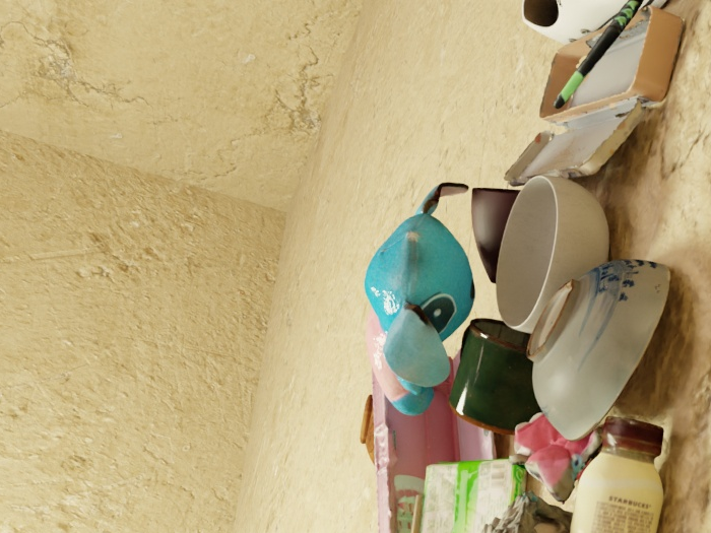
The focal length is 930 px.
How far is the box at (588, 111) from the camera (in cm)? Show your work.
Opposite edges: (507, 182), (681, 19)
Physical span ≈ 21.4 cm
Apparent span = sqrt((681 - 507)^2 + (182 - 19)^2) = 238 px
Depth = focal length * physical span / apparent span = 930 * 21.4 / 238 = 83.6 cm
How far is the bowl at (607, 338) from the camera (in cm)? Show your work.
Opposite edges: (651, 261), (563, 436)
Physical span ≈ 14.3 cm
Apparent span = sqrt((651 - 563)^2 + (436 - 261)^2) = 196 px
Depth = focal length * physical span / apparent span = 930 * 14.3 / 196 = 67.9 cm
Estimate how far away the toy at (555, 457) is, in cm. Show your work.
Opposite edges: (515, 427), (583, 468)
Physical span ≈ 6.2 cm
Apparent span = sqrt((583 - 515)^2 + (468 - 427)^2) = 79 px
Depth = focal length * physical span / apparent span = 930 * 6.2 / 79 = 73.0 cm
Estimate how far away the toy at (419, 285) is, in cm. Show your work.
Opposite edges: (457, 183), (409, 415)
Physical span ≈ 21.9 cm
Apparent span = sqrt((457 - 409)^2 + (415 - 183)^2) = 237 px
Depth = focal length * physical span / apparent span = 930 * 21.9 / 237 = 85.9 cm
